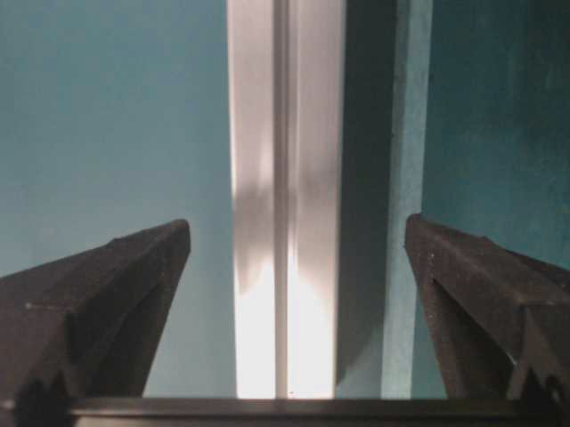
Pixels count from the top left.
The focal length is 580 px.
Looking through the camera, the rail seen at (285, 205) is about 0.152 metres away.
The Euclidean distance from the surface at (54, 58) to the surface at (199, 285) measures 0.096 metres.
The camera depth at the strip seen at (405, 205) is 0.201 metres.
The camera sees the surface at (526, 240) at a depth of 0.200 metres.
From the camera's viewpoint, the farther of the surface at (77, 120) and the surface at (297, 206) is the surface at (77, 120).
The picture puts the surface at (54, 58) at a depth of 0.201 metres.
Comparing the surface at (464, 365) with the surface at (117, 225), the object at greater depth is the surface at (117, 225).
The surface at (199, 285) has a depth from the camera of 0.219 metres.
